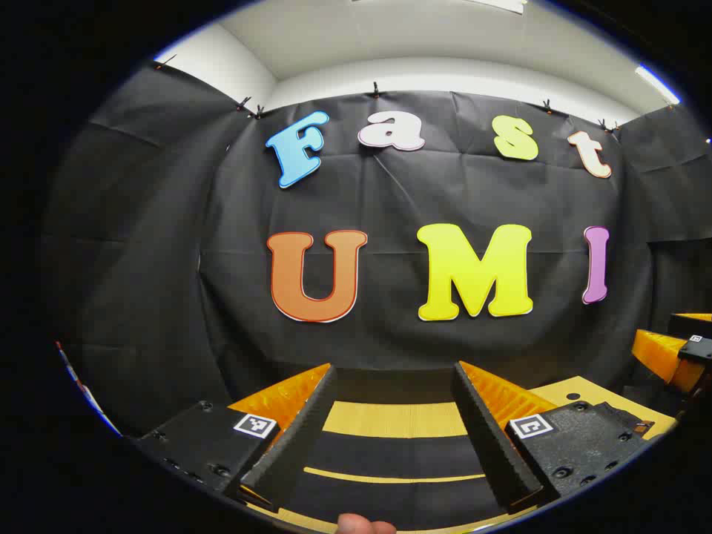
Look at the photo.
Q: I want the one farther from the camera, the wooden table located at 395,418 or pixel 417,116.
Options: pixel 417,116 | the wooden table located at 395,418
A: pixel 417,116
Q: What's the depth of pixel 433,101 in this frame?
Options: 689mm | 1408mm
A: 689mm
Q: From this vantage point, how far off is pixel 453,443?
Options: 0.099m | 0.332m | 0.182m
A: 0.332m
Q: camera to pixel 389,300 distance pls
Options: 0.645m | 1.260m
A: 0.645m
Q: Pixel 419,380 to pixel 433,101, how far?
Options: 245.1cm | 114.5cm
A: 114.5cm
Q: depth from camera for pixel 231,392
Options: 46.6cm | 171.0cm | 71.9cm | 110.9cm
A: 71.9cm
